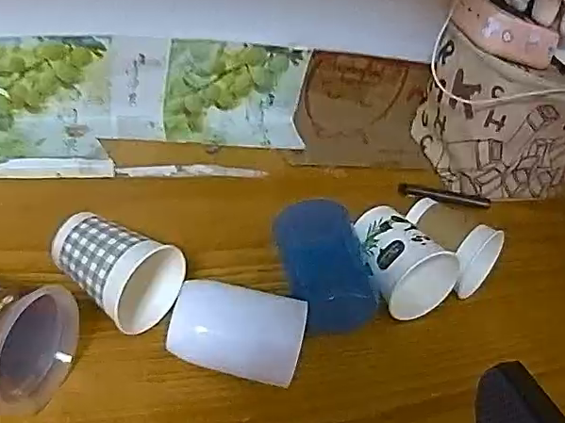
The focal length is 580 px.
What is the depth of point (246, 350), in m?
0.373
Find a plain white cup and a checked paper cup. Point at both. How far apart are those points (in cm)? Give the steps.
Plain white cup: pixel (237, 330), depth ≈ 37.6 cm
Checked paper cup: pixel (120, 268), depth ≈ 38.4 cm
Difference in the image plane ≈ 8.8 cm
Depth difference = 38.4 - 37.6 = 0.8 cm
Distance = √(difference in the image plane² + depth difference²) = √(8.8² + 0.8²) = 8.8 cm
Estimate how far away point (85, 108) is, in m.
0.609
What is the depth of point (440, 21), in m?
0.625
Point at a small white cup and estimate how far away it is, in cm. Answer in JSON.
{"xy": [467, 246], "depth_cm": 47.2}
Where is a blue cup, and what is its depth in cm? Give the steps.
Pixel: (322, 264)
Opposite edges: (303, 199), (347, 333)
Apparent span = √((347 - 303)² + (333 - 199)²) = 141 px
Real span ≈ 11.6 cm
Depth = focal length × real span / apparent span = 580 × 11.6 / 141 = 47.7 cm
